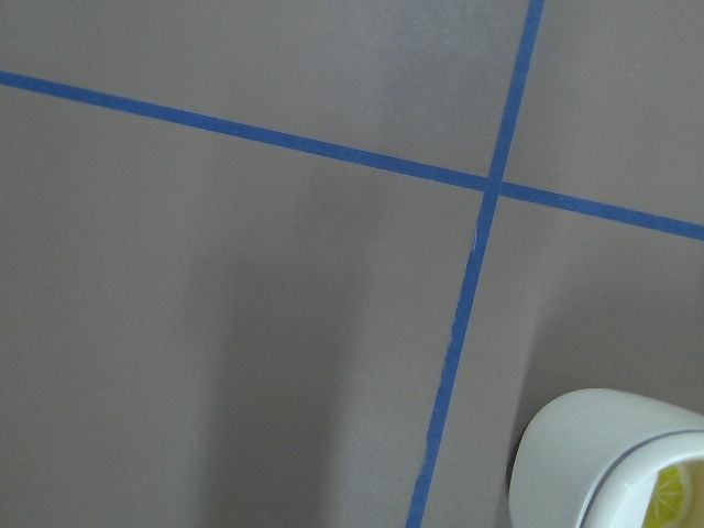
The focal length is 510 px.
1. If I'm looking through this camera, how far away is the spot at (240, 200)?
About 36.1 centimetres.
2. Which one is more distant from the lens: the spot at (579, 476) or the spot at (364, 97)?
The spot at (364, 97).
3. what is distance of the yellow lemon at (678, 494) to the camera
About 32.7 centimetres.
4. I want to know how far the spot at (160, 407) is from the camera.
About 35.9 centimetres.
